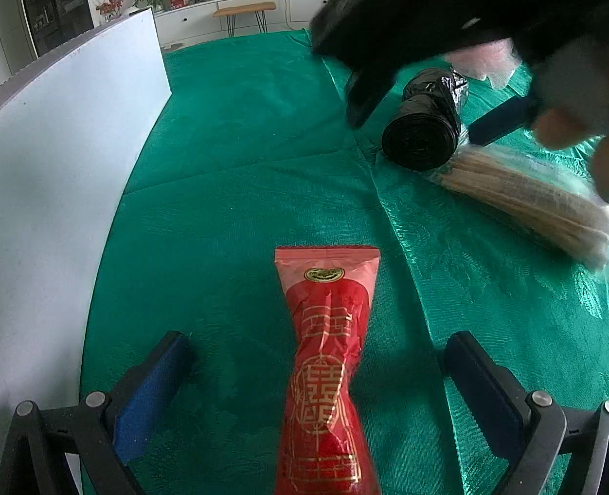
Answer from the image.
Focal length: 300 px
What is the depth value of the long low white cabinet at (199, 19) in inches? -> Maybe 74.0 inches.
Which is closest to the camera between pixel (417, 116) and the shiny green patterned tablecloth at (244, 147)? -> I'd say pixel (417, 116).
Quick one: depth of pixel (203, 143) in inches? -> 7.9 inches or so.
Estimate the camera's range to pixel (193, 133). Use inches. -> The depth is 8.3 inches.
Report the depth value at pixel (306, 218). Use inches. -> Its depth is about 6.0 inches.
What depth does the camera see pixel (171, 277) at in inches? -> Approximately 5.3 inches.
